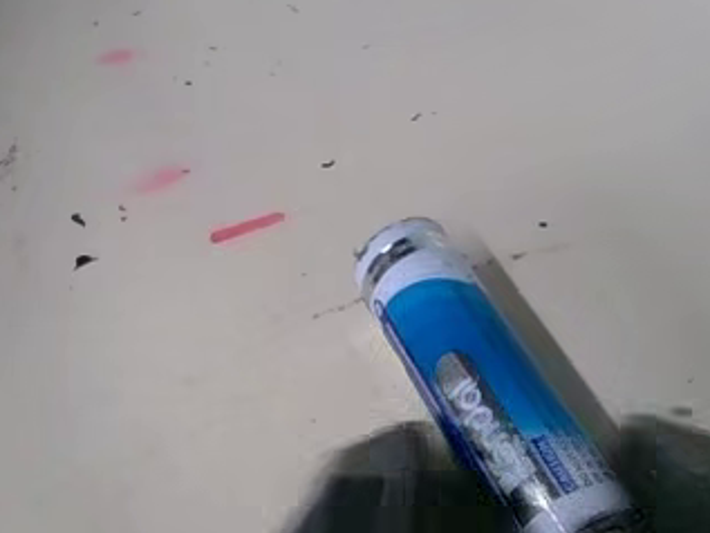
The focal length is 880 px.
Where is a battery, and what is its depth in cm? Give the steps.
Location: (509, 426)
Endpoints: (440, 426), (535, 367)
Span in the image = sqrt((535 - 440)^2 + (426 - 367)^2) = 112 px
Actual span ≈ 1.2 cm
Distance = focal length * actual span / span in the image = 880 * 1.2 / 112 = 9.4 cm
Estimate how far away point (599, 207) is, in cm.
12.2
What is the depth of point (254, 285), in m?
0.12
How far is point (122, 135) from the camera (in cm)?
14.2
